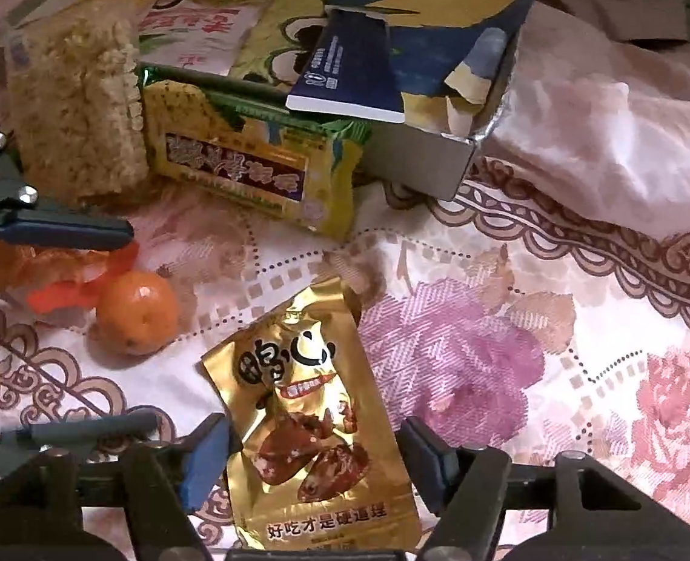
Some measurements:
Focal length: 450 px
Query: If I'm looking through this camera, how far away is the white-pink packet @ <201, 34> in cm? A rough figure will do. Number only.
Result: 24
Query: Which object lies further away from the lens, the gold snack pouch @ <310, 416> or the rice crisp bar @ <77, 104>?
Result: rice crisp bar
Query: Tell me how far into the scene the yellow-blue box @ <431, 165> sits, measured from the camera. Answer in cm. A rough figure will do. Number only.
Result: 18
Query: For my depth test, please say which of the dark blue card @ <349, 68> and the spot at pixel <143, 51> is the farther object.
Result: spot at pixel <143, 51>
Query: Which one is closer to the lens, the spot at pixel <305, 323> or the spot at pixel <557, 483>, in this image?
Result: spot at pixel <557, 483>
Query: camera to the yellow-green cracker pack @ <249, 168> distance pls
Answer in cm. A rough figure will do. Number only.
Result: 19
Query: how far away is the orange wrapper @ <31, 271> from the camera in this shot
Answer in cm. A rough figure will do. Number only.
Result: 17
